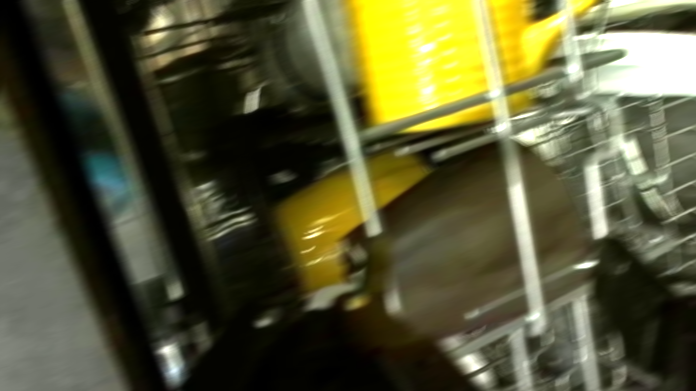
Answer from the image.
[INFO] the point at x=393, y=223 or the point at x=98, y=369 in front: The point at x=98, y=369.
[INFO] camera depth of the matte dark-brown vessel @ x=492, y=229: 24.6 cm.
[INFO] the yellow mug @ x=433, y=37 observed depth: 21.8 cm.
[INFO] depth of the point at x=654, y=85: 51.0 cm.
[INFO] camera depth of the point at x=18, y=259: 12.3 cm.
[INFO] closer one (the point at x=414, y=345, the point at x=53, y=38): The point at x=414, y=345.
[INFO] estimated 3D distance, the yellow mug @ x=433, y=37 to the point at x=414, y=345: 15.3 cm.
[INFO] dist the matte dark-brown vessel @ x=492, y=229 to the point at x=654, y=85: 37.4 cm.
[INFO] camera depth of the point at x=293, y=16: 35.6 cm.
